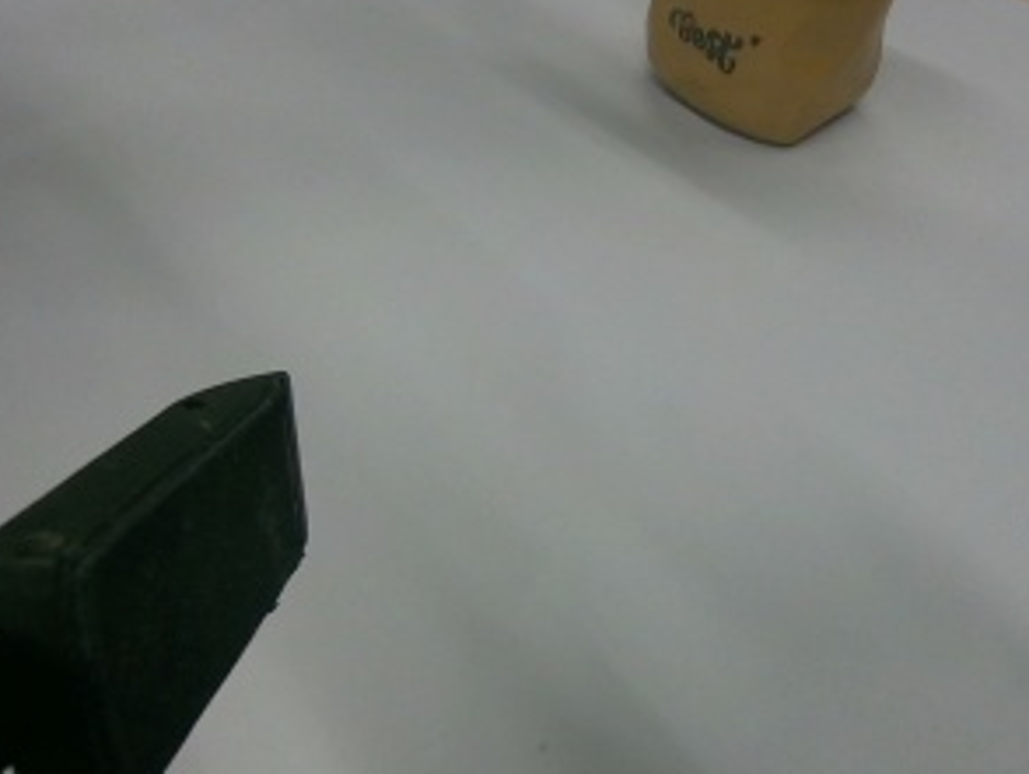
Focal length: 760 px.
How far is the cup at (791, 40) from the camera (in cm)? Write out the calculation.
Actual size: about 7.9 cm
Edges: (649, 40), (880, 40)
Size in the image = 880 - 649 = 231 px
Distance from the camera = focal length * actual size / size in the image = 760 * 7.9 / 231 = 26.0 cm
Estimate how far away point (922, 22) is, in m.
0.328
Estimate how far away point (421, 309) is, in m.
0.219
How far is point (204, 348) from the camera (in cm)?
21.0
